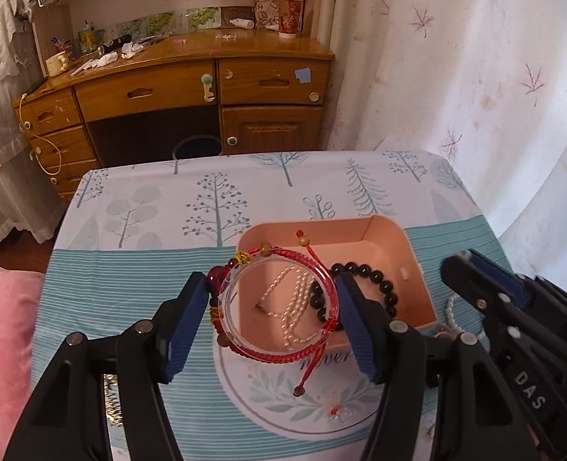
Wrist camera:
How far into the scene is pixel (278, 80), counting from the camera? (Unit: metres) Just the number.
0.660

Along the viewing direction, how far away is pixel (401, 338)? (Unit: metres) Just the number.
0.072

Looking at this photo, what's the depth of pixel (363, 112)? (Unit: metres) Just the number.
0.519

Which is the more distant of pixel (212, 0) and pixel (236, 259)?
pixel (212, 0)

